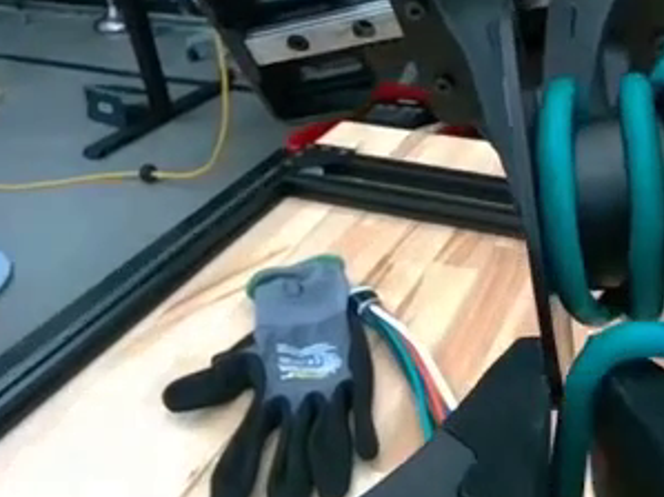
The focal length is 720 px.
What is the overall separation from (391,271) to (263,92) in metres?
0.420

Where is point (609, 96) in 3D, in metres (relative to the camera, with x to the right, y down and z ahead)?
(0.060, -0.033, 0.148)

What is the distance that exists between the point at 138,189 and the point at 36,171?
475mm

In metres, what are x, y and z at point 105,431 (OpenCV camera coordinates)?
(-0.145, 0.121, 0.515)

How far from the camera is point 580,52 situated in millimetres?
147

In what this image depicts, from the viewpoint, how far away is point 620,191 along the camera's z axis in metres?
0.096

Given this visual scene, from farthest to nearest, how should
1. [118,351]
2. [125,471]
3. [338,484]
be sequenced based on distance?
[118,351]
[125,471]
[338,484]

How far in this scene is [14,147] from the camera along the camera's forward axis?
3.173m

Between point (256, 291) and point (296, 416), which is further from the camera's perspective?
point (256, 291)

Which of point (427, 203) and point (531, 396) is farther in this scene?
point (427, 203)

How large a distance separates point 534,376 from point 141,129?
3.241 metres

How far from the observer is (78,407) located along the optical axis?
539 millimetres

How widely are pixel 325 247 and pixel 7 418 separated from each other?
277mm

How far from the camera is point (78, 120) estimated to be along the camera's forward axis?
3382 millimetres

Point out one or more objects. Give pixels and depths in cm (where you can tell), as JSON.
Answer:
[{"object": "cord", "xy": [658, 176]}, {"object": "black glove", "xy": [289, 376], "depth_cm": 51.1}]

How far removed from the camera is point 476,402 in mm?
78

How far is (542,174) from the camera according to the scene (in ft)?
0.324

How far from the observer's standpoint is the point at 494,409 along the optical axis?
0.075 m
